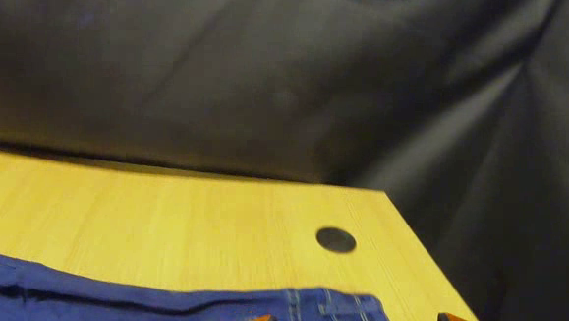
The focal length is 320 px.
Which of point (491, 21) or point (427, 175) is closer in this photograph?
point (491, 21)

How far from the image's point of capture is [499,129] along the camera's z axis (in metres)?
0.59

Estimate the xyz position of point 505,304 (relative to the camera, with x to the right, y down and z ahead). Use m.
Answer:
(0.488, 0.376, 0.514)

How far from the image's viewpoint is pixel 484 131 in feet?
1.92

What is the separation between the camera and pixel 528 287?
1.564 ft

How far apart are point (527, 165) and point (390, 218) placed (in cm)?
35.2

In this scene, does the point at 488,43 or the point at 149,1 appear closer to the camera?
the point at 149,1

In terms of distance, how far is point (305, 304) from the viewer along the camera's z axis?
0.897 feet

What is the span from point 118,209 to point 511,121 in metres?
0.77

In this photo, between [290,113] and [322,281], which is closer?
[322,281]

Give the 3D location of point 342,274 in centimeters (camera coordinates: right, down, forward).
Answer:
(6.7, 15.8, 35.8)

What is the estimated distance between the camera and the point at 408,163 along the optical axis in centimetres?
59.0

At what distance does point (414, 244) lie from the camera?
44.9cm

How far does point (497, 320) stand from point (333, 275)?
0.53 m

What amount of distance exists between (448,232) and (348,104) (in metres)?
0.47

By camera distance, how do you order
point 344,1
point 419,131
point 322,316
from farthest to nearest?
point 419,131, point 344,1, point 322,316

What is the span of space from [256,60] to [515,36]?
520mm

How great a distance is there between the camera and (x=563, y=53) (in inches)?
17.75

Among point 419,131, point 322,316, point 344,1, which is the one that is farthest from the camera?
point 419,131

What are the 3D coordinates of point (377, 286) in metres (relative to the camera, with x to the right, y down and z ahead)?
(0.110, 0.176, 0.347)

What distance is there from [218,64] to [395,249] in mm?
388

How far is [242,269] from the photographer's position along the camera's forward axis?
0.33 meters

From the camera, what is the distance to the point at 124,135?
419mm
